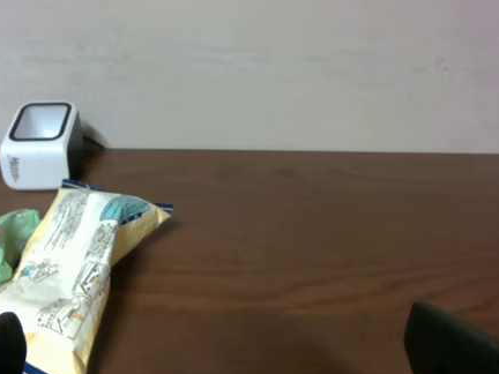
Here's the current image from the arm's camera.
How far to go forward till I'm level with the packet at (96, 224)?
Approx. 21.9 centimeters.

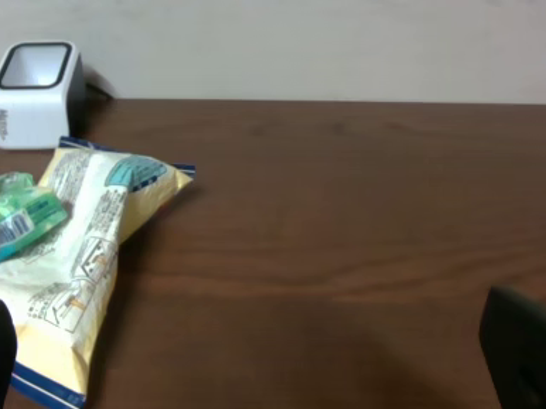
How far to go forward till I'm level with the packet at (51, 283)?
Approx. 14.5 centimeters.

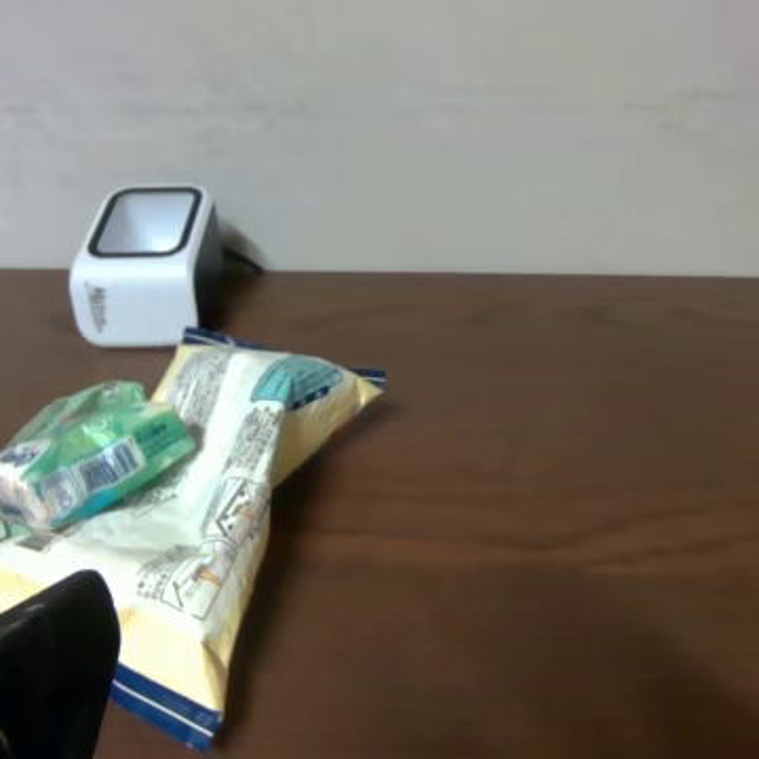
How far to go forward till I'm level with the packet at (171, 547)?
Approx. 14.5 centimeters.

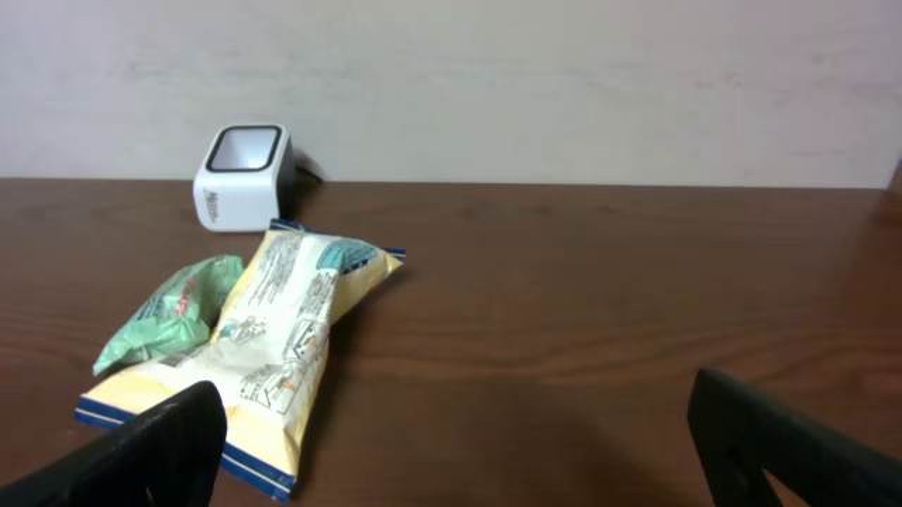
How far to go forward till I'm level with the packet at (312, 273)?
Approx. 21.9 centimeters.

